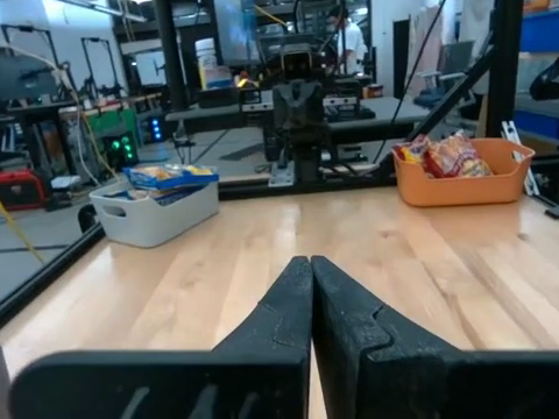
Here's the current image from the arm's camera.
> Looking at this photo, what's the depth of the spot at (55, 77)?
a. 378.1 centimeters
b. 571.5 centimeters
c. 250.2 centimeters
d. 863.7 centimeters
a
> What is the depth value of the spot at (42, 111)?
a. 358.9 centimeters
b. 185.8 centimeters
a
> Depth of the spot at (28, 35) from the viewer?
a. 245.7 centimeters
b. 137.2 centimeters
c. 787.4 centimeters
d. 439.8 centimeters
d
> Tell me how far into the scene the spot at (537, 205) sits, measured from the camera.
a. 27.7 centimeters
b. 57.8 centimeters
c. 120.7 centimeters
b
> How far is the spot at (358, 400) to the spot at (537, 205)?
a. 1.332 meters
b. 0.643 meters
b
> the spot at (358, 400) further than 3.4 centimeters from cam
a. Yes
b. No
a
